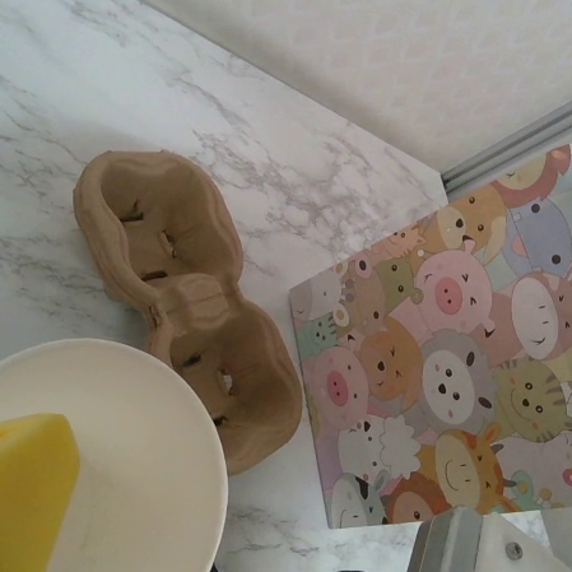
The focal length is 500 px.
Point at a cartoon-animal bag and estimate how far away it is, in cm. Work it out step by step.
Location: (464, 348)
Edges: (406, 227), (537, 509)
Size in pixels = sqrt((537 - 406)^2 + (509 - 227)^2) = 311 px
Real size: about 20.8 cm
Distance from the camera = focal length * real size / size in pixels = 500 * 20.8 / 311 = 33.4 cm
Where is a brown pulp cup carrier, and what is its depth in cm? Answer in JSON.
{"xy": [154, 222], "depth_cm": 36.3}
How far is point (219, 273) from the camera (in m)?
0.352
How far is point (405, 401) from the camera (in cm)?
36.9
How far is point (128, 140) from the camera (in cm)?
39.4
